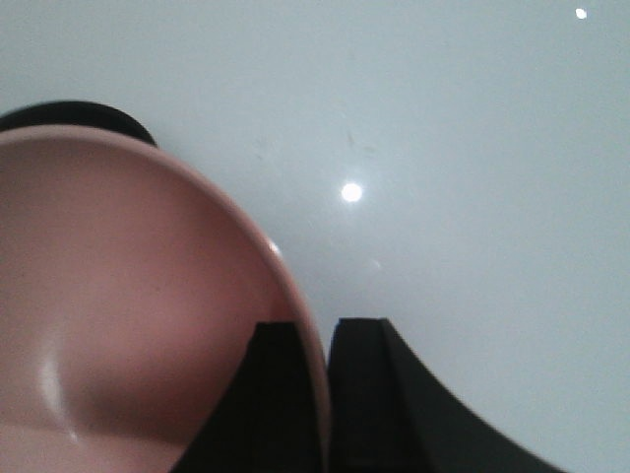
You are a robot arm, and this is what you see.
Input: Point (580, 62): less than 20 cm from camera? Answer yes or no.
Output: no
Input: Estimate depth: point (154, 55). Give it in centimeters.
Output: 46.2
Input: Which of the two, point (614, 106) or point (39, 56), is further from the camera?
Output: point (39, 56)
